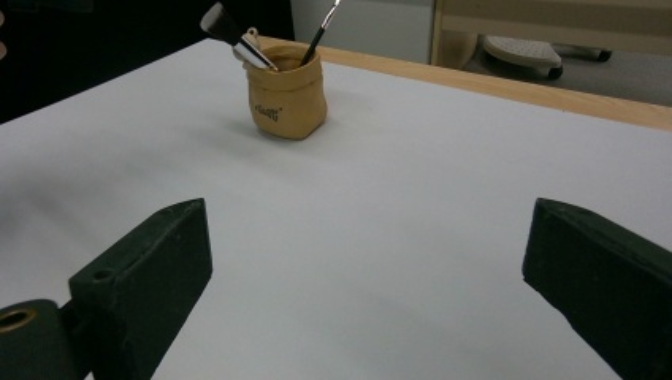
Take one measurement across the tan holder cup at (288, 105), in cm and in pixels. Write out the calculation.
True span ≈ 10.0 cm
Edge pixels: (281, 47), (292, 138)
Span in the image = √((292 − 281)² + (138 − 47)²) = 92 px
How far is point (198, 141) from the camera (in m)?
0.385
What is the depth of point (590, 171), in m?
0.294
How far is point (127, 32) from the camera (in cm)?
96.3
